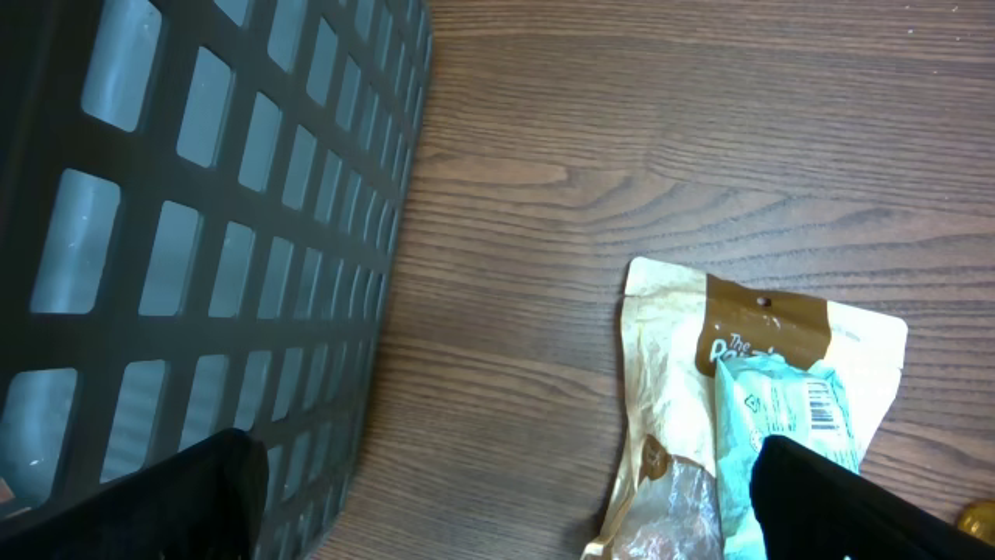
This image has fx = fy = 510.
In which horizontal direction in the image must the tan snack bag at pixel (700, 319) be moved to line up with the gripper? Left.
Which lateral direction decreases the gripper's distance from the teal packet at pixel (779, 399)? Right.
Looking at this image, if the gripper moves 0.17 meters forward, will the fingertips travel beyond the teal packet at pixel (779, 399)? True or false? True.
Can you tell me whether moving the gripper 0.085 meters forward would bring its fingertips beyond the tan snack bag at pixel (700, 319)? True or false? False.
